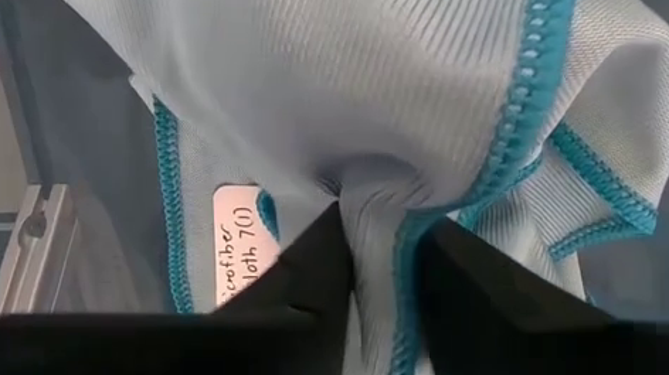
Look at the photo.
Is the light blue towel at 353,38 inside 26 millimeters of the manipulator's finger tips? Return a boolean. false
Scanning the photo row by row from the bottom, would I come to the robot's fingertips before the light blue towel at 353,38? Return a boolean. true
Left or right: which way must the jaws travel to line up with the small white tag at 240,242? left
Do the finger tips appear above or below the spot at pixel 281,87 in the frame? below
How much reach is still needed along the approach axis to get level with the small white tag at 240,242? around 29 millimeters
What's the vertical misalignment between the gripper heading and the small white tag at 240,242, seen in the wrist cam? down 26 millimeters
